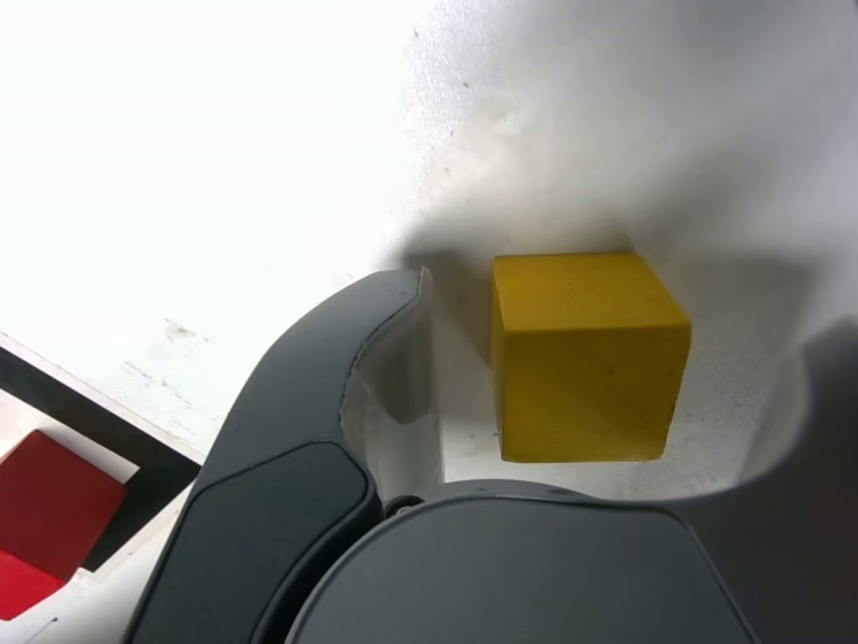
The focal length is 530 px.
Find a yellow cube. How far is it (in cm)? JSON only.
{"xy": [586, 356], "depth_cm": 11.5}
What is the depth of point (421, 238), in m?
0.144
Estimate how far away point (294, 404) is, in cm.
8.3
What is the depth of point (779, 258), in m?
0.144
